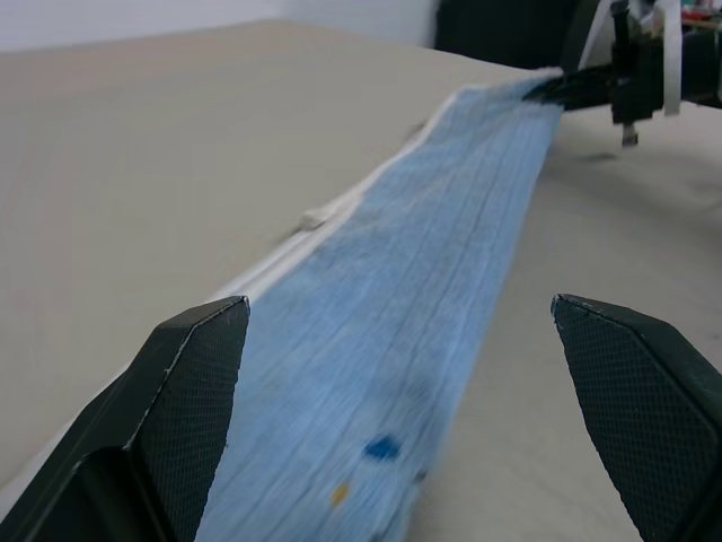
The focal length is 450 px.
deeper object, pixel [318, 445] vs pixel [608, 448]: pixel [318, 445]
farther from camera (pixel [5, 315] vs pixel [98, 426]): pixel [5, 315]
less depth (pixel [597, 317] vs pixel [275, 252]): pixel [597, 317]
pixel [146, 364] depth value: 67 mm
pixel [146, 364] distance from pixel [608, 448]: 82 mm
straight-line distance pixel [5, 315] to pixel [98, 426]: 150 mm
